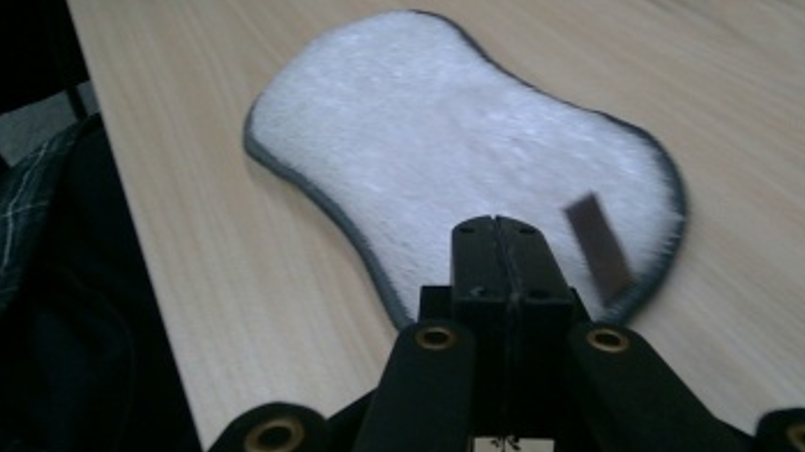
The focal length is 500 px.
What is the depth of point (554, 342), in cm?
7.6
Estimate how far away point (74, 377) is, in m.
0.225
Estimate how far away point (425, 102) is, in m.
0.185
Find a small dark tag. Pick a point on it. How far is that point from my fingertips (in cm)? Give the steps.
Where the fingertips would meet: pixel (481, 257), depth ≈ 11.2 cm
Small dark tag: pixel (596, 247), depth ≈ 14.2 cm
Forward = object depth − fingertip depth = 14.2 − 11.2 = 3.0 cm
Right of the fingertips ≈ 3.5 cm
Down from the fingertips ≈ 0.0 cm
Total distance = √(forward² + right² + down²) = √(3.0² + 3.5² + 0.0²) = 4.6 cm
